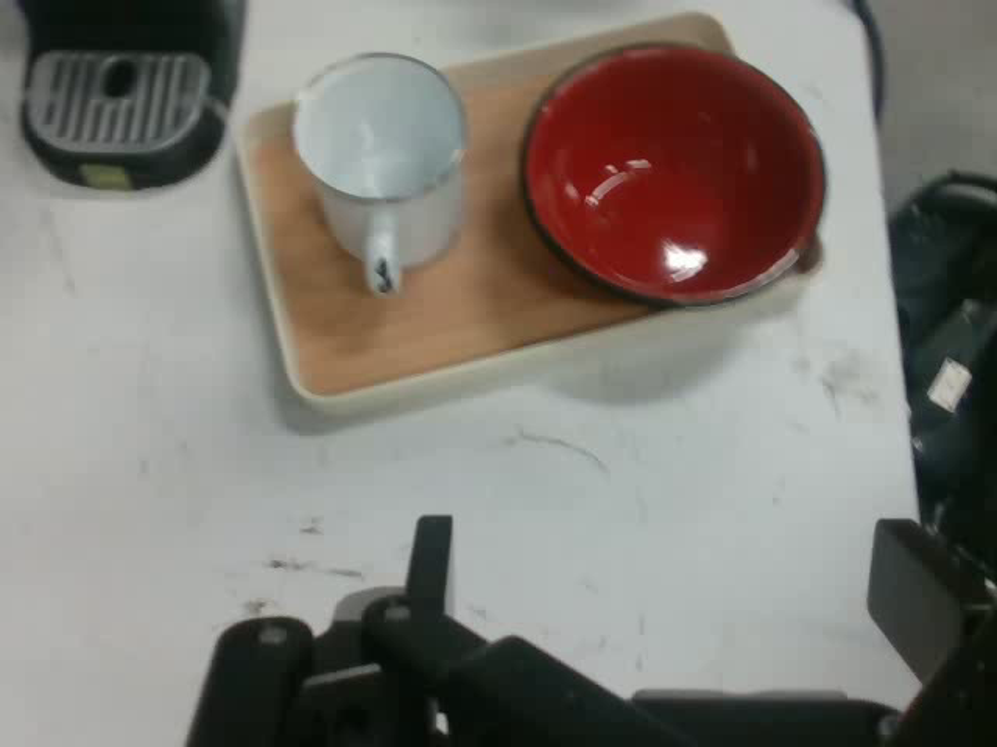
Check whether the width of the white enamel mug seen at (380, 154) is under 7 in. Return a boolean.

true

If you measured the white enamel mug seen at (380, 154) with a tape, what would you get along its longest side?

approximately 4.2 in

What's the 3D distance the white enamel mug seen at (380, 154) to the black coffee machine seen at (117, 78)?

approximately 6.8 in

